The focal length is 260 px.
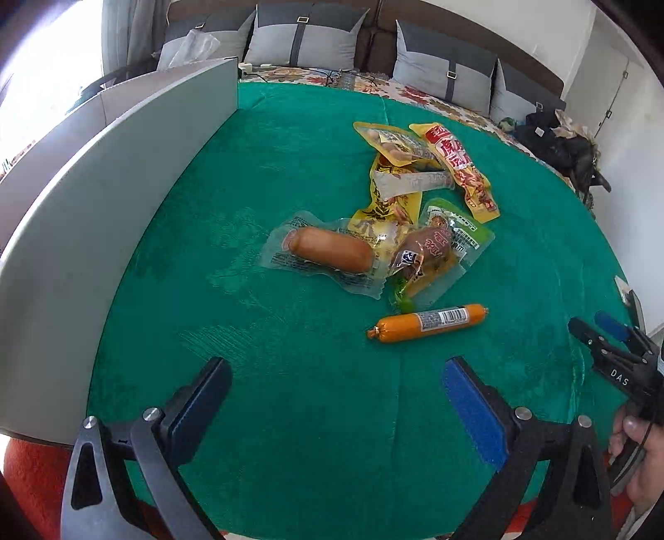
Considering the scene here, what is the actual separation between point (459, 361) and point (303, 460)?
95 mm

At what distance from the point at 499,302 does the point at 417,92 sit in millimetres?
1200

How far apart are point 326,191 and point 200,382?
201mm

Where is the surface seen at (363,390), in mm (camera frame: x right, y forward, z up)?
(17, 141, -62)

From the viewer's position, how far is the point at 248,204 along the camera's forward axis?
209mm

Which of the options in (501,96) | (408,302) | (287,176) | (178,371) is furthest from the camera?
(501,96)

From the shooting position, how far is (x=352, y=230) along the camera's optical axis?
0.191 metres

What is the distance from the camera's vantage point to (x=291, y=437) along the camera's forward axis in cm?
12.1

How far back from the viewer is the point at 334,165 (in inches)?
10.31

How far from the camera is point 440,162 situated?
275mm

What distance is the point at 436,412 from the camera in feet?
0.453

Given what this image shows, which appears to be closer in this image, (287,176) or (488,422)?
(488,422)

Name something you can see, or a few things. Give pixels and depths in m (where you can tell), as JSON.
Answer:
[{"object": "grey upright panel", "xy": [83, 233]}, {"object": "green cloth", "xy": [291, 175], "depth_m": 0.241}, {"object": "clear-packed sausage", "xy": [328, 249]}, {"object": "orange sausage stick", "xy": [428, 323], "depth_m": 0.155}, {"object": "red-and-yellow pack", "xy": [461, 170], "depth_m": 0.265}, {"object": "green-edged pack", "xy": [440, 254], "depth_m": 0.175}]

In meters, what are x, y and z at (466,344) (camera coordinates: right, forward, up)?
(0.097, 0.167, -0.043)

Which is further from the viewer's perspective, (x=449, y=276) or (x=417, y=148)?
(x=417, y=148)

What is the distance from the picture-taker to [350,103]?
407 mm

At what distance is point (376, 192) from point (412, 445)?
202mm

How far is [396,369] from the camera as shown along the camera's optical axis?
151 millimetres
